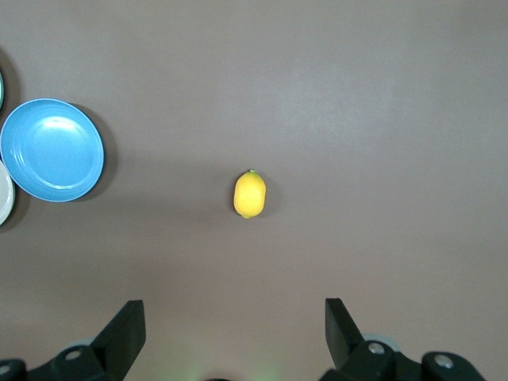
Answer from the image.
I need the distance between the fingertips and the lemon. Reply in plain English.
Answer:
The distance from the fingertips to the lemon is 40.6 cm.
